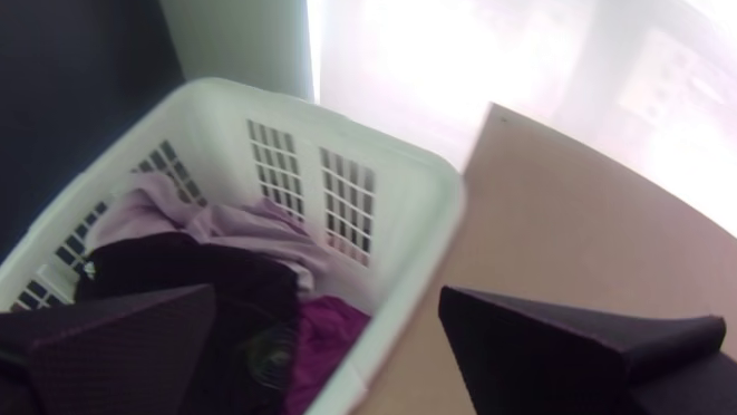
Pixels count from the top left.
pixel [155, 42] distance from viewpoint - 94.4 cm
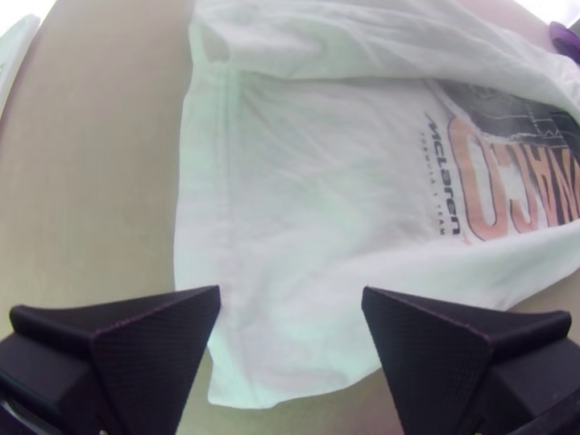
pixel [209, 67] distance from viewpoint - 16.4 cm
